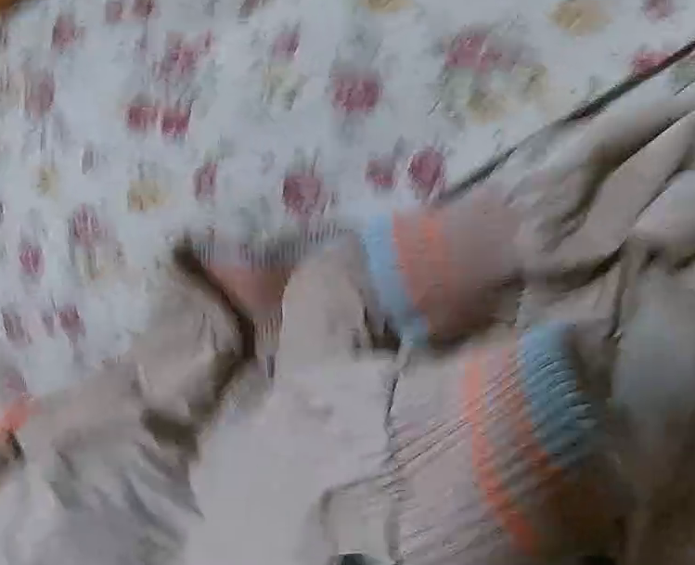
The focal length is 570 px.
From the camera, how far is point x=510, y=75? About 276 mm.
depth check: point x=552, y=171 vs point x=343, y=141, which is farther I'd go with point x=343, y=141.
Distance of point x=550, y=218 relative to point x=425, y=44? They're about 157 mm apart.
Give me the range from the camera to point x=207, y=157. Roughly 331 mm from the viewpoint.
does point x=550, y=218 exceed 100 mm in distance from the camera yep
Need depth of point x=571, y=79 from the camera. Looks like 266 mm.
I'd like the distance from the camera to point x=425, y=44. Around 289 mm.
